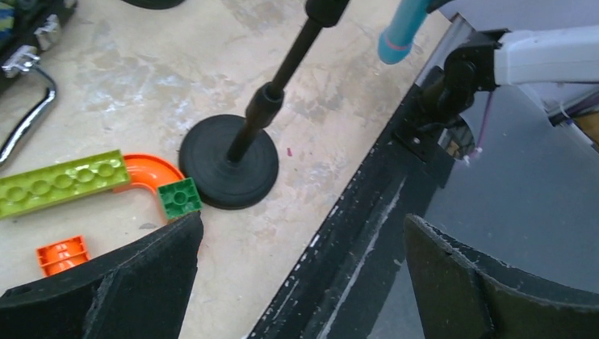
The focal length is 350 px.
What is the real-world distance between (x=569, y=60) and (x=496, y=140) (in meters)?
0.246

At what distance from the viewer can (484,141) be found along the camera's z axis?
1.915 feet

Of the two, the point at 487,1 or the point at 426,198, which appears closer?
the point at 426,198

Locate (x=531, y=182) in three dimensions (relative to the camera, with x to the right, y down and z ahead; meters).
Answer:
(0.419, 0.023, 0.597)

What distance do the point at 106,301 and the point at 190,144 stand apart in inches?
11.91

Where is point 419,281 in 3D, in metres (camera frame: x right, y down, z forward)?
(0.043, 0.040, 0.122)

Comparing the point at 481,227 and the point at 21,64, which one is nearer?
the point at 21,64

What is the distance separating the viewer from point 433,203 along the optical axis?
1.585 feet

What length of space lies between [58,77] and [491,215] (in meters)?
0.588

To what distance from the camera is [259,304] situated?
354 mm

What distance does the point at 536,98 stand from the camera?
70.9cm

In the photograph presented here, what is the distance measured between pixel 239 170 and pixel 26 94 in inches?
8.22

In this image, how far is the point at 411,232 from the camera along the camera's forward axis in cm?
13.1

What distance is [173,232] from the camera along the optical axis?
121 millimetres

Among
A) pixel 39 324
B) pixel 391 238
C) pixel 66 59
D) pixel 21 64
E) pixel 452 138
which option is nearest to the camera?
pixel 39 324

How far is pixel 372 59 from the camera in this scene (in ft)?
1.818

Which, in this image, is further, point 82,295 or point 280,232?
point 280,232

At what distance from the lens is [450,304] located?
0.309 ft

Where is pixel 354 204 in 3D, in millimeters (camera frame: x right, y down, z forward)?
(70, 44, 436)

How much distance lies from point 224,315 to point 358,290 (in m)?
0.148

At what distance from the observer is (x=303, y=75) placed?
483 millimetres

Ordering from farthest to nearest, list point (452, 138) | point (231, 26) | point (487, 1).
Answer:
point (487, 1) > point (452, 138) > point (231, 26)

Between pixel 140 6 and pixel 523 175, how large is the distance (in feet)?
2.132
